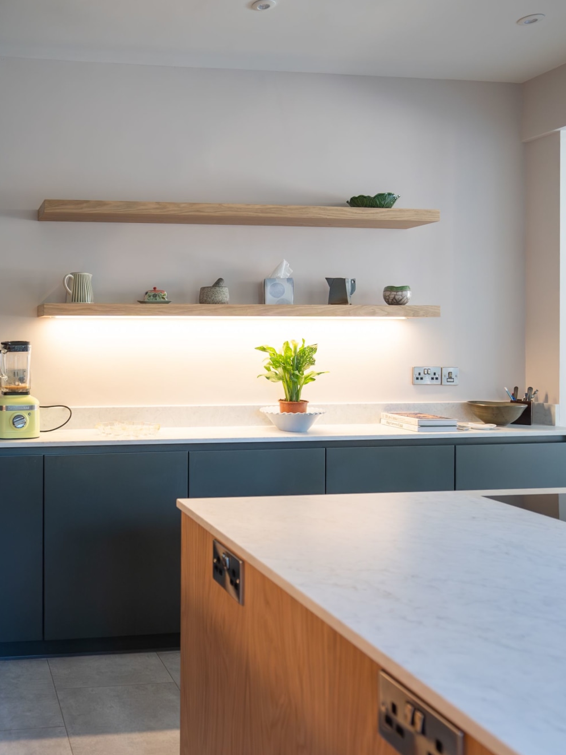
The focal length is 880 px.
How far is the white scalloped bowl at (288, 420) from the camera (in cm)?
392.0
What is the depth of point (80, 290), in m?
3.809
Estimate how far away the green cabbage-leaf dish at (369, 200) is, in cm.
402.7
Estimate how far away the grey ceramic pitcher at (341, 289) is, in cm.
411.7
